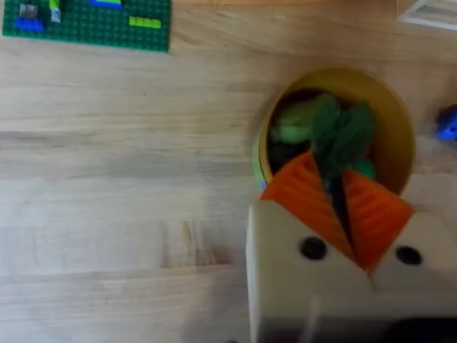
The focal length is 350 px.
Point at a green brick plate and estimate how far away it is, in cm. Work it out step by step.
Position in the image: (87, 22)
Edge pixels: (2, 26), (170, 26)
Span in pixels = 170 - 2 = 168 px
Actual span ~ 17.4 cm
Depth = focal length * actual span / span in pixels = 350 * 17.4 / 168 = 36.2 cm
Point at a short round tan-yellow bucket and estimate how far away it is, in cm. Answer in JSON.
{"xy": [389, 113], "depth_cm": 32.7}
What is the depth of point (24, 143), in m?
0.351
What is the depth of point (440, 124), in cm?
43.0
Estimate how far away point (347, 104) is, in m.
0.351
